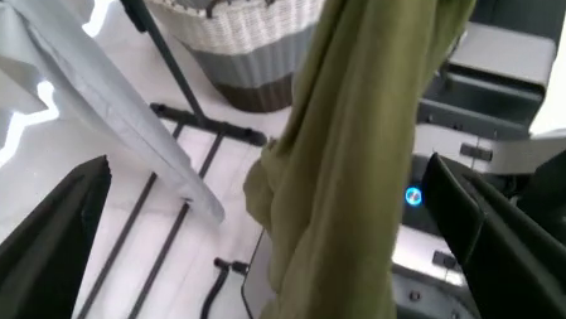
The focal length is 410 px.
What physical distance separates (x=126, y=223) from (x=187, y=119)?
377 mm

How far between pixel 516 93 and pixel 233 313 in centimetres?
85.8

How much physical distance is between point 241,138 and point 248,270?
0.499 meters

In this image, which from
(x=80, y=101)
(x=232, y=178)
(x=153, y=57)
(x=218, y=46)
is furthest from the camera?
(x=153, y=57)

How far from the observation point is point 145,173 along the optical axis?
1228mm

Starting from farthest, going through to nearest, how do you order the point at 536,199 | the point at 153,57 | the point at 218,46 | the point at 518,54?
the point at 153,57, the point at 218,46, the point at 518,54, the point at 536,199

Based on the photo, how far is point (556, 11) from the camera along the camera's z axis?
41.5 cm

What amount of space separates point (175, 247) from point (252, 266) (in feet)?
1.216

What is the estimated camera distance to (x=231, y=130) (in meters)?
1.251

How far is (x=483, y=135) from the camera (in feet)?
1.313

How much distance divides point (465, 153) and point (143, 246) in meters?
0.962

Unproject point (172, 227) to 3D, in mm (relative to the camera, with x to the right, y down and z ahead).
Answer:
(-319, 196, 1148)

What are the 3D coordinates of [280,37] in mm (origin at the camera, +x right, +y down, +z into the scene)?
(-8, -287, 987)

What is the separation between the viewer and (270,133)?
1249mm

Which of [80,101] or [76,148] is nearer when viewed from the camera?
[80,101]

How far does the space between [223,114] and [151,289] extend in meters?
0.571

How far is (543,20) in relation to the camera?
41.0cm

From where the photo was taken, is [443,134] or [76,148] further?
[76,148]

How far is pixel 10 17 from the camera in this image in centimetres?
42.0

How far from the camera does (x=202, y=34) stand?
0.931 meters

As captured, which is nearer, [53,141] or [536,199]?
[536,199]

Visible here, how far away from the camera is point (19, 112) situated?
1.331 metres

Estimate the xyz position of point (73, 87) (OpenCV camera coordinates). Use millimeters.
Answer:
(-284, -98, 533)
